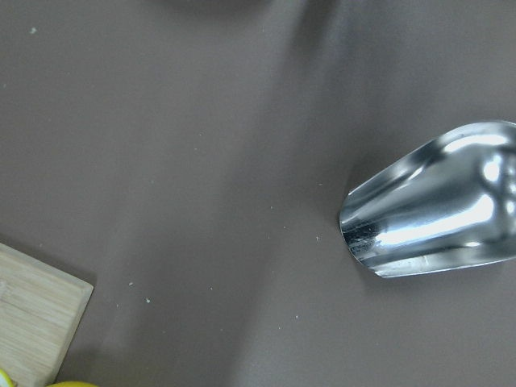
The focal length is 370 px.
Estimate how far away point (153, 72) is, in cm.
31.0
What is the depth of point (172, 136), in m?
0.305
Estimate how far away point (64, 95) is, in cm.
31.2
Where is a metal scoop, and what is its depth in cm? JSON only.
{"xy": [436, 211], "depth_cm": 27.6}
